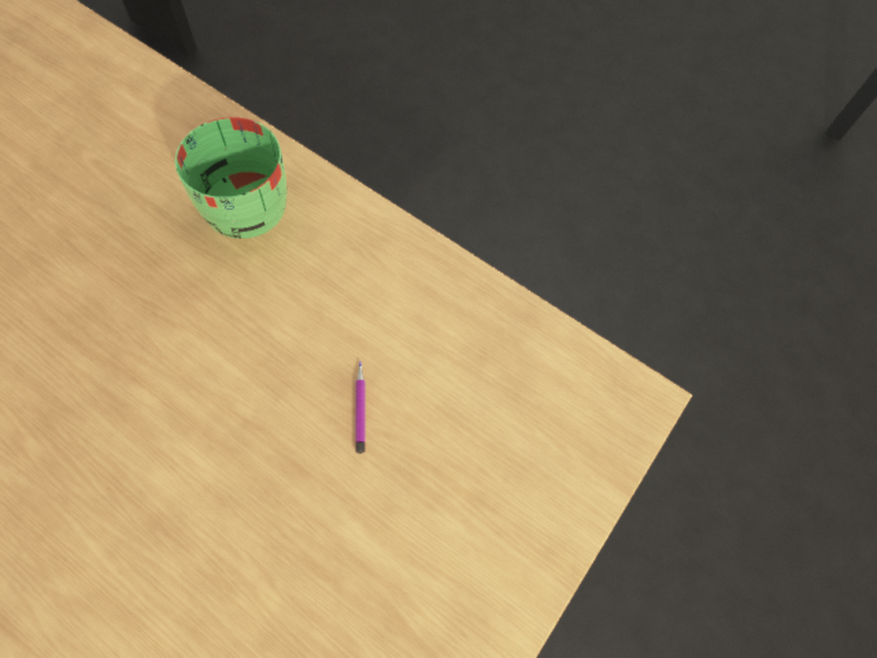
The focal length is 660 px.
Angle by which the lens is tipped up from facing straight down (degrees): 27 deg
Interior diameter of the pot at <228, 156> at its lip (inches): 3.9 in
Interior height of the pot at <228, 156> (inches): 2.9 in
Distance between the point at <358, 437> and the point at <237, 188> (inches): 12.4 in
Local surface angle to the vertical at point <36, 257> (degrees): 90 deg
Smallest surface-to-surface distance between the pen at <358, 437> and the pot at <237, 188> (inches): 7.1 in
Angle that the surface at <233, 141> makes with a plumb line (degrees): 3 deg
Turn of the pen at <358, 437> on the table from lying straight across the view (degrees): 87 deg
